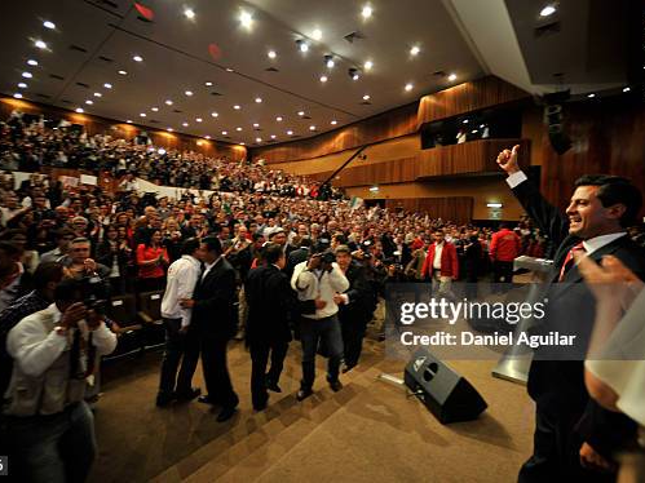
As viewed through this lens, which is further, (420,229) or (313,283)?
(420,229)

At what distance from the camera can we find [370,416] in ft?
8.28

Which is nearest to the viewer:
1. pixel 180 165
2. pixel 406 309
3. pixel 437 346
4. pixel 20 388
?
pixel 20 388

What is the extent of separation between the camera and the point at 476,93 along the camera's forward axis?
10951mm

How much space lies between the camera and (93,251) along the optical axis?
4.50m

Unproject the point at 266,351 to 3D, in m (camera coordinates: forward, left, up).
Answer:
(2.97, 0.54, -1.08)

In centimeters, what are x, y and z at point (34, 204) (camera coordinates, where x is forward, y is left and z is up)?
(562, 542, 69)

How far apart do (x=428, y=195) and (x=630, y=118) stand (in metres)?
6.61

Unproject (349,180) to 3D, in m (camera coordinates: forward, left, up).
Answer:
(17.47, -1.54, 3.49)

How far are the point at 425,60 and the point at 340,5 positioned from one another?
3832 millimetres

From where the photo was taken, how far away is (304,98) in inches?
520

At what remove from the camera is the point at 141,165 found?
11211mm

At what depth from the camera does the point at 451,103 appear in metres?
11.7

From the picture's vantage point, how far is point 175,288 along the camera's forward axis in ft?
9.71

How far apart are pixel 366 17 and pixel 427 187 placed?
801 centimetres

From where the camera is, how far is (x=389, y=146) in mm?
15443

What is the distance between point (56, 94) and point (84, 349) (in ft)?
55.1

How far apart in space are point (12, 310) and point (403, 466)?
2.48 m

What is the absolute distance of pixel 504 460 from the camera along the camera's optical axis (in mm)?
2071

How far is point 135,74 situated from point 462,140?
1237cm

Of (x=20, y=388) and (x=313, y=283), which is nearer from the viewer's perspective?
(x=20, y=388)

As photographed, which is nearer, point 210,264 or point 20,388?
point 20,388

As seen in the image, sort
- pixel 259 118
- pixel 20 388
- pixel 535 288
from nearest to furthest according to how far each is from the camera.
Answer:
pixel 20 388 → pixel 535 288 → pixel 259 118
